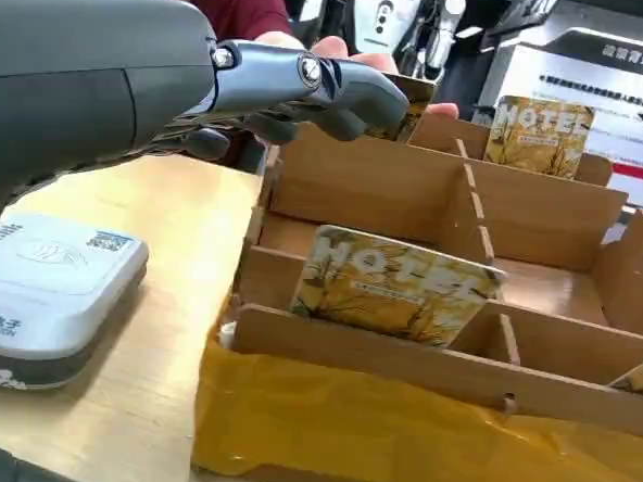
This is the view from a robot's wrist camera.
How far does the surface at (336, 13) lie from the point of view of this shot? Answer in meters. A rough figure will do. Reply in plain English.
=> The camera sees the surface at (336, 13) at a depth of 1.82 m.
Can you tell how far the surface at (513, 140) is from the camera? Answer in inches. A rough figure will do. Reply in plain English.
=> The surface at (513, 140) is at a depth of 10 in.
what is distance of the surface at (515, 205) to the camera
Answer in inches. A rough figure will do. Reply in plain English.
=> The distance from the camera to the surface at (515, 205) is 10 in.
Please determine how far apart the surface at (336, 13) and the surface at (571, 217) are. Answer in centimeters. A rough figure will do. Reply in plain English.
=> The actual distance between the surface at (336, 13) and the surface at (571, 217) is close to 179 cm.
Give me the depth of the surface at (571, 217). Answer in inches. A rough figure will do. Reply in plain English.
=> In this image, the depth of the surface at (571, 217) is roughly 10 in.
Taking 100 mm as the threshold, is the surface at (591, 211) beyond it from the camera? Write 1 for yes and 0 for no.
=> 1
